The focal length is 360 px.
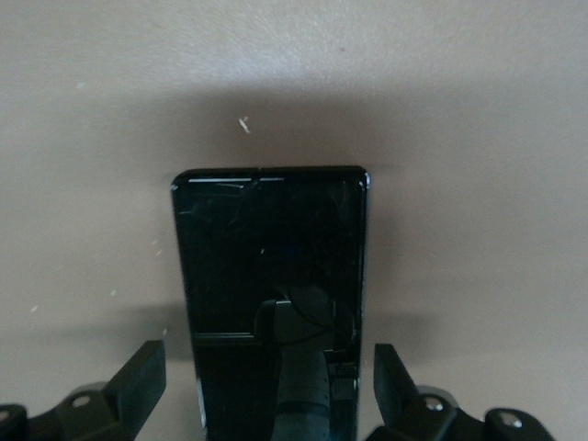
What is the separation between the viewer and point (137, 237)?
0.137 metres

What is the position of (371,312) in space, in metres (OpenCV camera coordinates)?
(0.032, 0.038, 0.149)

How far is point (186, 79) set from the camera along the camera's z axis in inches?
4.66

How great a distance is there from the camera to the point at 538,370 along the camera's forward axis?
0.159 metres

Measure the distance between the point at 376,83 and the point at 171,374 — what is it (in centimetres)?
14.8

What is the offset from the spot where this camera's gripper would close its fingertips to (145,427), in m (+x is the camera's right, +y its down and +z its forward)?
(-0.062, 0.040, 0.007)

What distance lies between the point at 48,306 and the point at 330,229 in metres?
0.123

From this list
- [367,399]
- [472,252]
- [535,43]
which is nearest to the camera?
[535,43]

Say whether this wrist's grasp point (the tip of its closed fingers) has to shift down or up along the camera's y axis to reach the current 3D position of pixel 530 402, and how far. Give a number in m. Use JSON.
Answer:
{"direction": "down", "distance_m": 0.025}

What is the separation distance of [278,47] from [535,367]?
17.2 centimetres

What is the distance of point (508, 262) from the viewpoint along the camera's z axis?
141 millimetres

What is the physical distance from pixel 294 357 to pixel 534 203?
0.110m

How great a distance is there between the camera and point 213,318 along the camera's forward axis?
137 mm

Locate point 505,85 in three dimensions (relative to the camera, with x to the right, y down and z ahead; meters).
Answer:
(0.071, -0.046, 0.119)

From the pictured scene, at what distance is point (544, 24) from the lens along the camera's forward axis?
11.3 centimetres

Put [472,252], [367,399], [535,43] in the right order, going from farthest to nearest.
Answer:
[367,399], [472,252], [535,43]

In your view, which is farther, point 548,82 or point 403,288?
point 403,288

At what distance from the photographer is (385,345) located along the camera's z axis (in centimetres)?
14.1

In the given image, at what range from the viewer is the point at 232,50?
0.115m

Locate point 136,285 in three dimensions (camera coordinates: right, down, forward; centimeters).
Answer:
(-6.5, 2.6, 14.4)

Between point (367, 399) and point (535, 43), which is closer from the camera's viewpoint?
point (535, 43)

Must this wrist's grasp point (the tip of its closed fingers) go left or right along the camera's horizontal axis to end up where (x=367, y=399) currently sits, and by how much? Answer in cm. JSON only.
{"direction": "right", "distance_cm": 4.4}

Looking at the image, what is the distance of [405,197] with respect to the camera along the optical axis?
132mm

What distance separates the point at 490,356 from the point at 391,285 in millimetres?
59

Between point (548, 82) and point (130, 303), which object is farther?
point (130, 303)

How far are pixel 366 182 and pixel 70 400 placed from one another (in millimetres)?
115

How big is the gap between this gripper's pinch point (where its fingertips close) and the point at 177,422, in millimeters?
59
